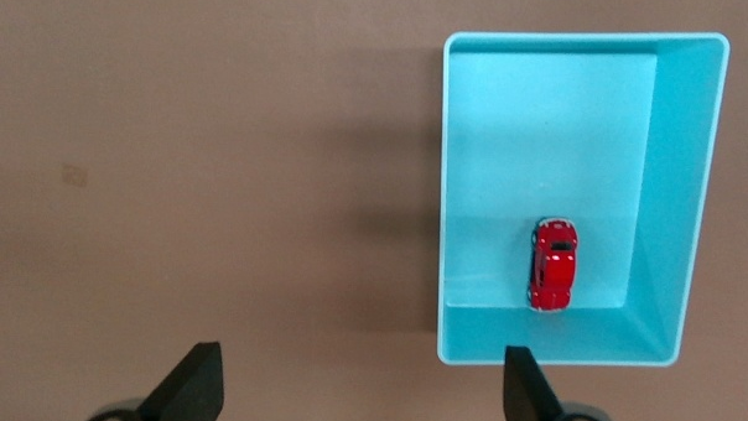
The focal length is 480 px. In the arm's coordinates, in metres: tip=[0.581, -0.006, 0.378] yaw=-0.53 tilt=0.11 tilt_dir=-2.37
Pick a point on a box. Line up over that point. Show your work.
Box: at (680, 196)
Going straight down, the gripper lands at: (395, 162)
Offset right in the picture ≈ 0.278 m
Offset up in the picture ≈ -0.022 m
Picture right, in the arm's axes = (cos(yaw), sin(yaw)) = (cos(-0.53), sin(-0.53)) = (0.863, -0.506)
Picture up, in the arm's axes = (-sin(yaw), cos(yaw)) = (0.506, 0.863)
Move = offset right × picture right + offset up × picture up = 0.278 × (0.863, -0.506) + (-0.022) × (0.506, 0.863) = (0.229, -0.160) m
Target = tip + move = (0.581, -0.006) + (0.229, -0.160) = (0.810, -0.166) m
Length of the move = √(0.229² + (-0.160)²) = 0.279 m
Lined up already (within 0.02 m)? 0.279 ≥ 0.02, so no
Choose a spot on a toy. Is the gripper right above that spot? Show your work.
Toy: at (554, 265)
Going straight down, the gripper lands at: (395, 162)
Offset right in the picture ≈ 0.172 m
Offset up in the picture ≈ -0.109 m
Picture right, in the arm's axes = (cos(yaw), sin(yaw)) = (cos(-0.53), sin(-0.53)) = (0.863, -0.506)
Picture up, in the arm's axes = (-sin(yaw), cos(yaw)) = (0.506, 0.863)
Move = offset right × picture right + offset up × picture up = 0.172 × (0.863, -0.506) + (-0.109) × (0.506, 0.863) = (0.093, -0.181) m
Target = tip + move = (0.581, -0.006) + (0.093, -0.181) = (0.674, -0.187) m
Length of the move = √(0.093² + (-0.181)²) = 0.203 m
Lined up (within 0.02 m)? 0.203 ≥ 0.02, so no
